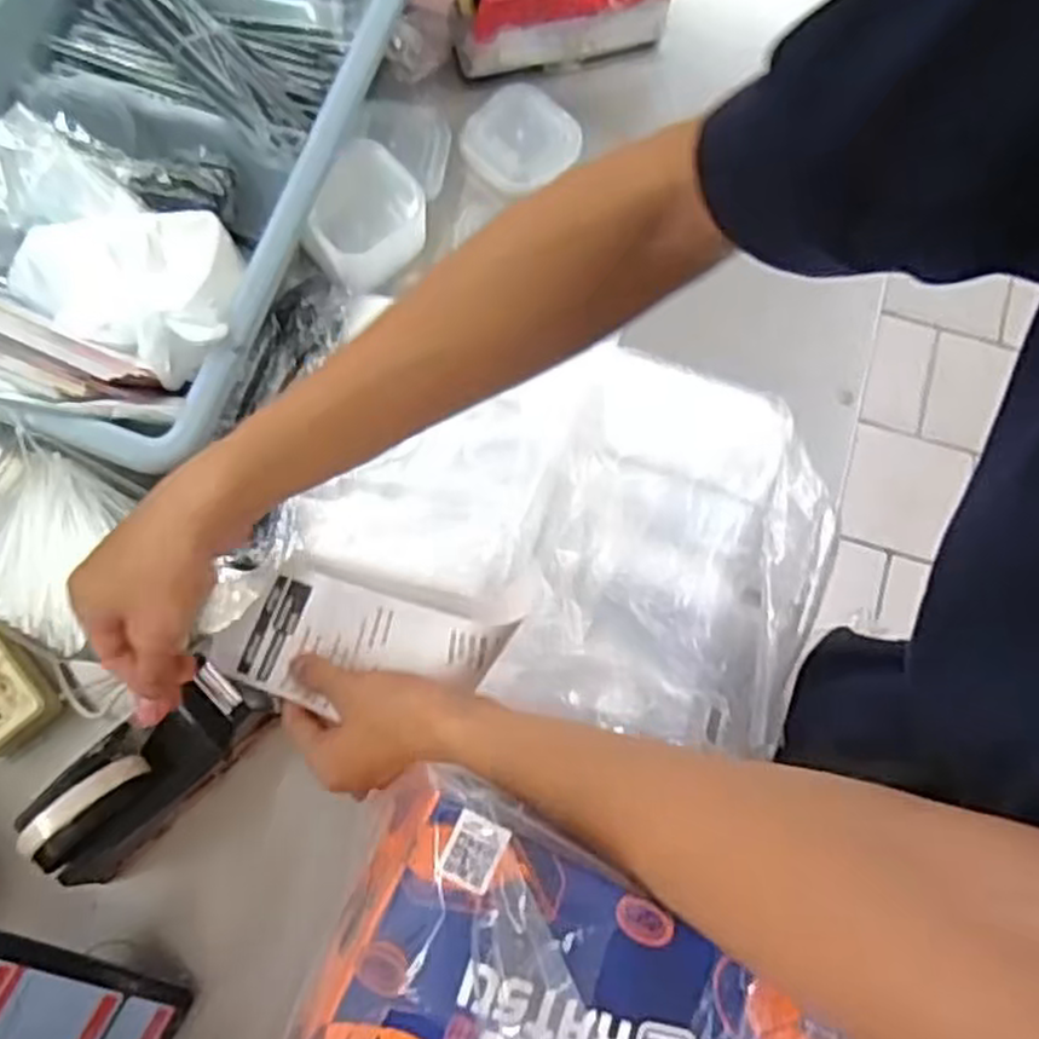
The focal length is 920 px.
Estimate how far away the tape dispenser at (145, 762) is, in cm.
56.0
